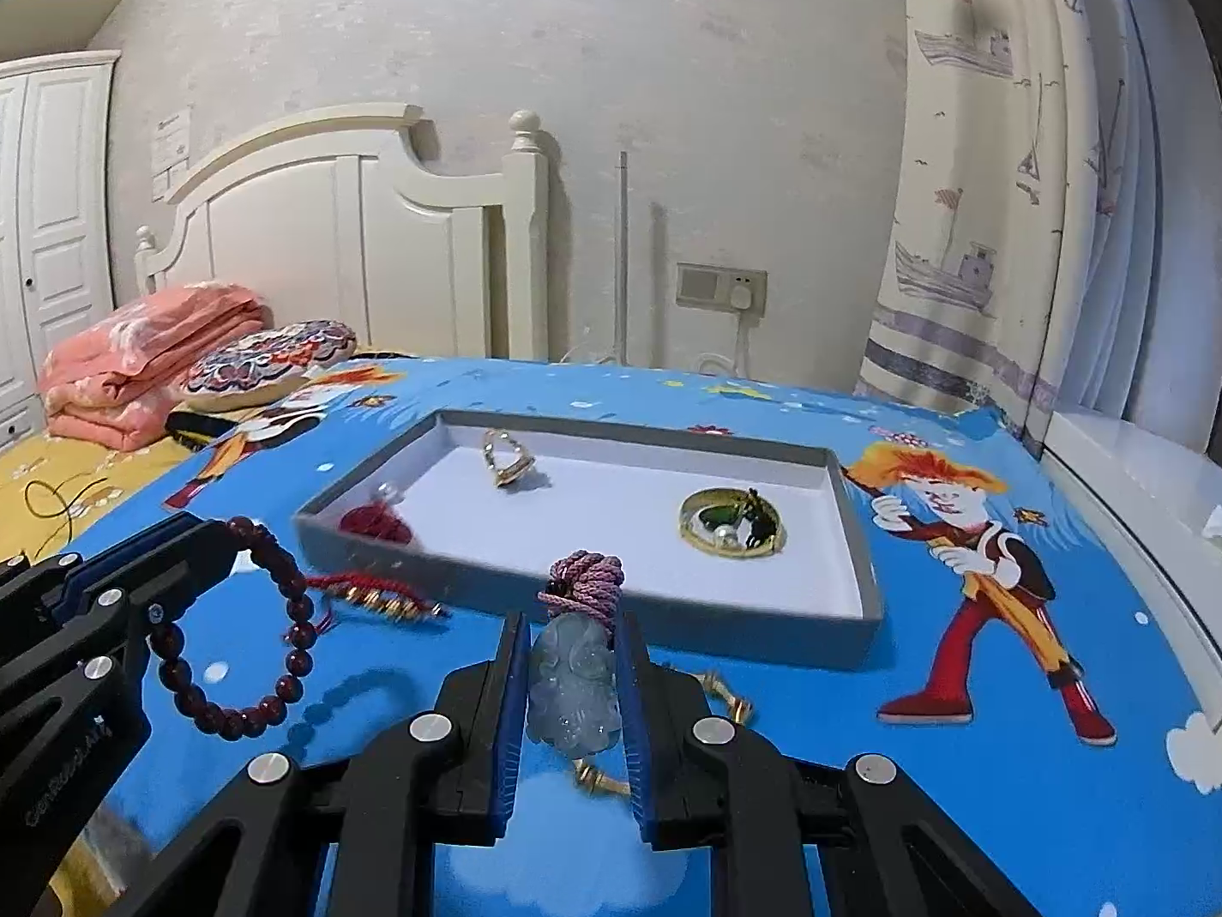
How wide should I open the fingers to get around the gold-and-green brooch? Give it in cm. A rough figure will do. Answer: 6 cm
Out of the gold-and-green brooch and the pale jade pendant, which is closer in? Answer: the pale jade pendant
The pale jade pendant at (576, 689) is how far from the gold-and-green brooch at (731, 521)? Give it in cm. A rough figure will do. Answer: 21 cm
